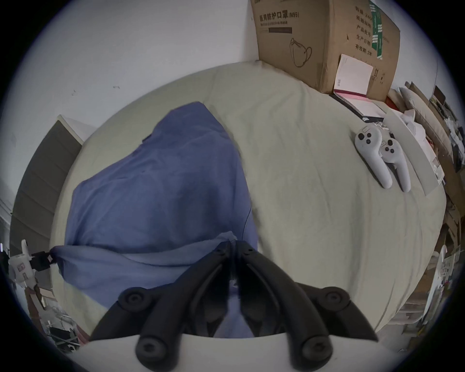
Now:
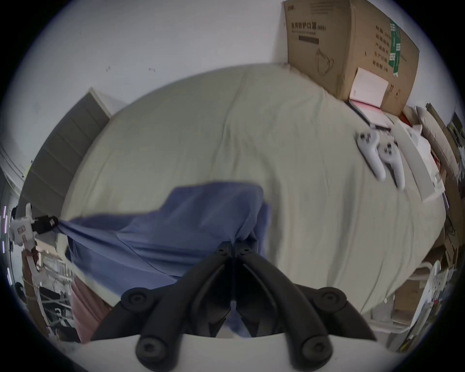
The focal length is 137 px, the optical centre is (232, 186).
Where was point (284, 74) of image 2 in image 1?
[257, 71]
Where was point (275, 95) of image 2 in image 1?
[249, 97]
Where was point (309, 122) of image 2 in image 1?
[296, 127]
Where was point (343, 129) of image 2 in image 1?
[336, 130]
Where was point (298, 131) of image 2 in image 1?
[284, 142]
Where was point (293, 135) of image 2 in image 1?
[277, 149]
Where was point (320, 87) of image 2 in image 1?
[299, 81]
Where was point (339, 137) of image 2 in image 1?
[334, 141]
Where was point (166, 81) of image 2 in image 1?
[133, 98]
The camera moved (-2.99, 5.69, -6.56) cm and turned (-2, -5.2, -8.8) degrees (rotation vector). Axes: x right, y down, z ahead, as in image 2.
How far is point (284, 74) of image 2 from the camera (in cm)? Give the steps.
In image 1: (257, 71)
Lens distortion: too large to triangulate
Depth ~ 49.1 cm
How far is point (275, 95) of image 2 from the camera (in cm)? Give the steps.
In image 1: (249, 97)
Lens distortion: too large to triangulate
Depth ~ 37.7 cm
